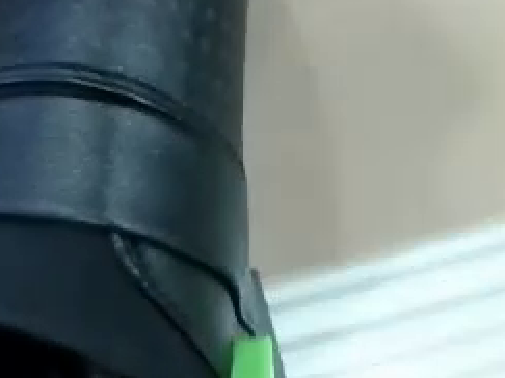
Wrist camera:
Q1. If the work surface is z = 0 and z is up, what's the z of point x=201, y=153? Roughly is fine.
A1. 17 cm.

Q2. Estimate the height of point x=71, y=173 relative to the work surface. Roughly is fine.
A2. 18 cm.

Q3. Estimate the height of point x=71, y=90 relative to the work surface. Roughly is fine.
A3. 17 cm.

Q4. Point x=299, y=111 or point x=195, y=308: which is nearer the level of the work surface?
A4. Point x=299, y=111.

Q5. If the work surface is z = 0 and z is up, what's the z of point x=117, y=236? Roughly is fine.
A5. 19 cm.

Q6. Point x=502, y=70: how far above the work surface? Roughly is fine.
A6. 0 cm.

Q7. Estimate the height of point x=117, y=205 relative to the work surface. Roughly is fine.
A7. 18 cm.

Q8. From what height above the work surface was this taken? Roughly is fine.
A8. 30 cm.

